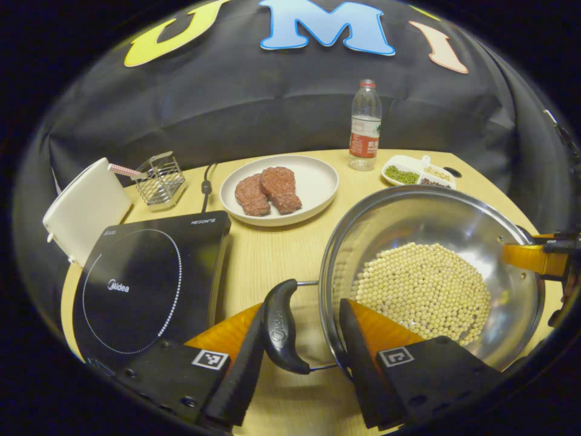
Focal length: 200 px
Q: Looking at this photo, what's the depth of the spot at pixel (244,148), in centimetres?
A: 48.1 centimetres
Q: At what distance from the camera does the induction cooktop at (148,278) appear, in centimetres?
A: 16.3 centimetres
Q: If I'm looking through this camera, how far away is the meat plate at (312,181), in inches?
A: 13.9 inches
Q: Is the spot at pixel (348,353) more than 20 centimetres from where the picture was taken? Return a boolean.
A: false
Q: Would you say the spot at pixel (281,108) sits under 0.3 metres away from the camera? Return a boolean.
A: false
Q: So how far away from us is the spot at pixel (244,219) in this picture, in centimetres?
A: 27.3 centimetres
